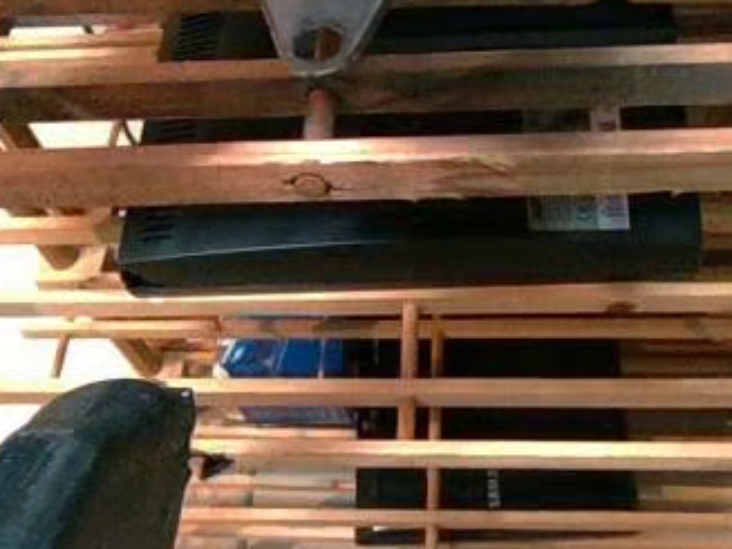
Input: Judge whether the spot at pixel (406, 399) lies more than 20 cm away from the camera. Reply YES or NO.
Output: YES
Input: Can you estimate how far the spot at pixel (489, 101) is from the spot at pixel (406, 399)? Report lengths in cm. No need to be exact. Number only.
Output: 21
Input: Could you work out the distance between the spot at pixel (162, 442) and the spot at pixel (708, 48)? Report lengths in cm. No need to be exact. Number only.
Output: 19
Input: Is the spot at pixel (162, 442) nearer to the point the photo was taken from than the spot at pixel (489, 101)? Reply YES or NO.
Output: YES
Input: How far is the spot at pixel (708, 48) from me, looking through this camera? Report lengths in cm. No need to be exact. Number only.
Output: 23
